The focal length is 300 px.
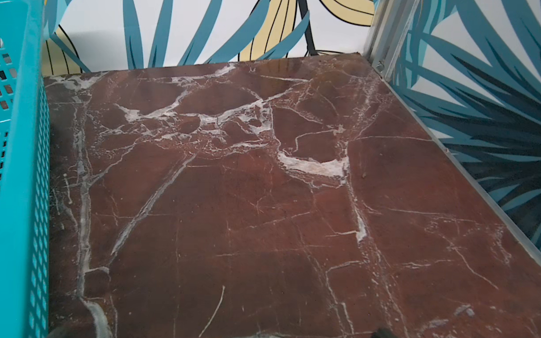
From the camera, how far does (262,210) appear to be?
0.816 ft

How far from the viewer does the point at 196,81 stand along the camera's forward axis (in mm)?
369

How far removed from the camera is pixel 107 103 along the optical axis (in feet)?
1.053

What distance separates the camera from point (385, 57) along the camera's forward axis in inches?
18.75

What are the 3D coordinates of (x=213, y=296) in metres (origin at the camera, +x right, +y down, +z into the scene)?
(-0.039, 0.080, 0.196)

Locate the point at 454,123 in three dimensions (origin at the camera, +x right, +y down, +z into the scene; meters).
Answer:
(0.209, -0.049, 0.392)

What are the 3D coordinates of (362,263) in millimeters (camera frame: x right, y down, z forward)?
(63, 64, 229)

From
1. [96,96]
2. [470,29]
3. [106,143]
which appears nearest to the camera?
[106,143]

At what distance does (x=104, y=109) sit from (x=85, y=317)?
0.220 metres

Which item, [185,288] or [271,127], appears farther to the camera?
[271,127]

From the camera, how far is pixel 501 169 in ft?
1.130

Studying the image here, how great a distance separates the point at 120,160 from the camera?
0.266 m

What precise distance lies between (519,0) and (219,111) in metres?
0.290

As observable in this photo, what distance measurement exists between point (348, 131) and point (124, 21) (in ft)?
0.999

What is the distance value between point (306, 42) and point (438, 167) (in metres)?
0.251

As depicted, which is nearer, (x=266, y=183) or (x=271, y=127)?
(x=266, y=183)

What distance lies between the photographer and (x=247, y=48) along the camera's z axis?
43.5 cm

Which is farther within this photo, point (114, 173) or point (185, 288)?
point (114, 173)

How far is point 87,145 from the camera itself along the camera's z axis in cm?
27.3

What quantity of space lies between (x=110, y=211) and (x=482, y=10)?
1.333 ft

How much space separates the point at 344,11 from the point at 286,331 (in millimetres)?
403

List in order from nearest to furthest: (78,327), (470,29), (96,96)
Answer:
1. (78,327)
2. (96,96)
3. (470,29)

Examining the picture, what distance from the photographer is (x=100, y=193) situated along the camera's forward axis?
0.238 m
